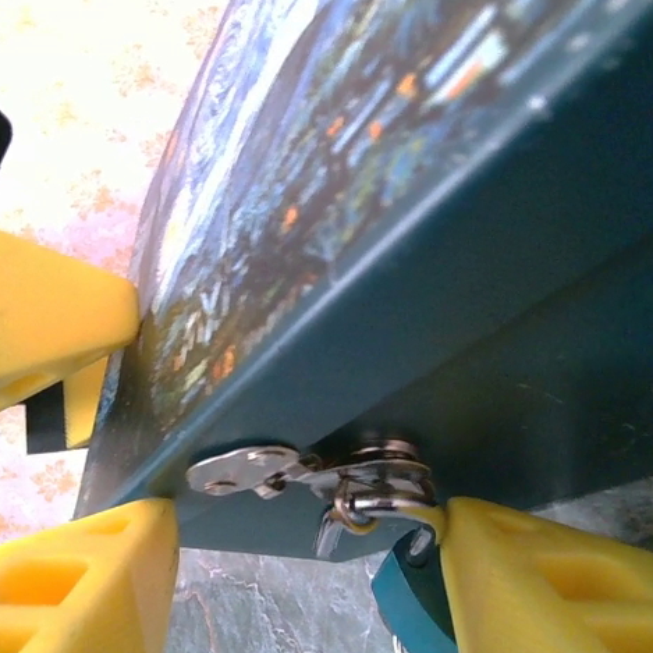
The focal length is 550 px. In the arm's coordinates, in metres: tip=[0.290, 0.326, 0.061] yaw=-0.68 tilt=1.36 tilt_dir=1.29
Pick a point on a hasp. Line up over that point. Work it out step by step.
Hasp: pixel (254, 471)
Spot straight below the gripper: (310, 523)
Offset right in the image ≈ 0.012 m (as if seen from straight overhead; perspective puts the point's pixel left of the landing spot)
Offset up in the image ≈ 0.002 m
Image right, in the arm's axes = (cos(yaw), sin(yaw)) = (cos(-0.68), sin(-0.68)) = (0.778, -0.629)
Image up, in the arm's axes = (-sin(yaw), cos(yaw)) = (0.629, 0.778)
Move = offset right × image right + offset up × image up = 0.012 × (0.778, -0.629) + 0.002 × (0.629, 0.778) = (0.011, -0.006) m
New position = tip + move = (0.290, 0.326) + (0.011, -0.006) = (0.301, 0.320) m
Distance to move = √(0.011² + (-0.006)²) = 0.013 m
Lined up to begin with (within 0.02 m)? 0.013 < 0.02, so yes
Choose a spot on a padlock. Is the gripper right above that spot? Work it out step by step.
Padlock: pixel (412, 613)
Spot straight below the gripper: (310, 523)
Offset right in the image ≈ -0.010 m (as if seen from straight overhead; perspective puts the point's pixel right of the landing spot)
Offset up in the image ≈ -0.010 m
Image right, in the arm's axes = (cos(yaw), sin(yaw)) = (cos(-0.68), sin(-0.68)) = (0.778, -0.629)
Image up, in the arm's axes = (-sin(yaw), cos(yaw)) = (0.629, 0.778)
Move = offset right × image right + offset up × image up = -0.010 × (0.778, -0.629) + (-0.010) × (0.629, 0.778) = (-0.014, -0.001) m
New position = tip + move = (0.290, 0.326) + (-0.014, -0.001) = (0.276, 0.325) m
Distance to move = √((-0.014)² + (-0.001)²) = 0.014 m
Lined up (within 0.02 m)? 0.014 < 0.02, so yes
